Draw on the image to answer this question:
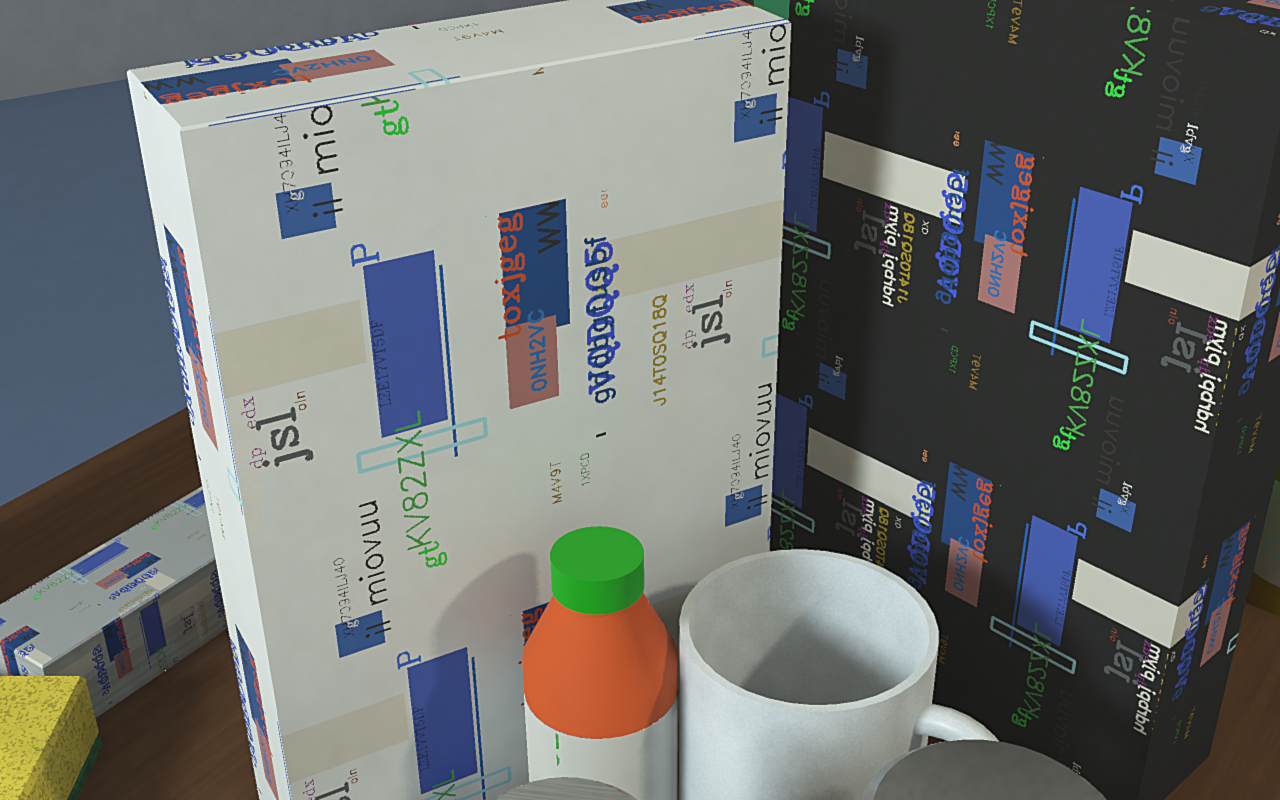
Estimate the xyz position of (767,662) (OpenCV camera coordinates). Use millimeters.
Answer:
(47, 96, 555)

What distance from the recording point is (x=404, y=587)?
0.49 m

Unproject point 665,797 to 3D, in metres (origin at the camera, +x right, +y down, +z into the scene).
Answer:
(0.009, 0.135, 0.515)

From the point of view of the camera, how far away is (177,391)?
8.133 feet

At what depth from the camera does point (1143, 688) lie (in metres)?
0.53

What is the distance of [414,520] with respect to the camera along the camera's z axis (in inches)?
18.99

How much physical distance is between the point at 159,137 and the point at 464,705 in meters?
0.22

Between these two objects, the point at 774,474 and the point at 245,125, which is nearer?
the point at 245,125

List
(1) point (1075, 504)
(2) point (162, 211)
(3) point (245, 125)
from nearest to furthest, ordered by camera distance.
(3) point (245, 125), (2) point (162, 211), (1) point (1075, 504)

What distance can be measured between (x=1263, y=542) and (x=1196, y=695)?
13.6cm

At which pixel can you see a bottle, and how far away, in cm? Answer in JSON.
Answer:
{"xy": [602, 672], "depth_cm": 48.0}

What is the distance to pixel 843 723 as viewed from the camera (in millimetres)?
465

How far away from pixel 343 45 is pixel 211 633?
0.31 meters

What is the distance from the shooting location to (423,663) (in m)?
0.51

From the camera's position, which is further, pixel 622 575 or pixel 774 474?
pixel 774 474

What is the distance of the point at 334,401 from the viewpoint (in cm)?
44.9

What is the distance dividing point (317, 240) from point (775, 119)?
15.4 centimetres

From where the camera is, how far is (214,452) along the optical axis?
46.8 cm
